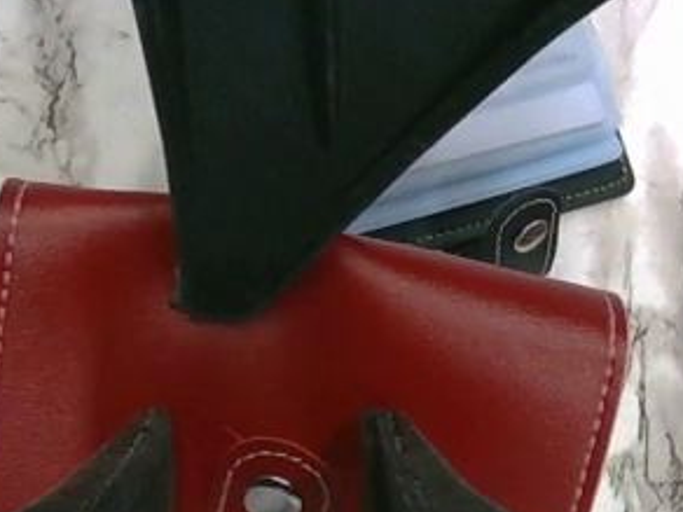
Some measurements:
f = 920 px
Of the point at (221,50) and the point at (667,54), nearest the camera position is the point at (221,50).
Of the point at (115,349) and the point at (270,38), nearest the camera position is the point at (270,38).
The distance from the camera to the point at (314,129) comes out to 13 centimetres.
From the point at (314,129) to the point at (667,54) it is 19 centimetres.
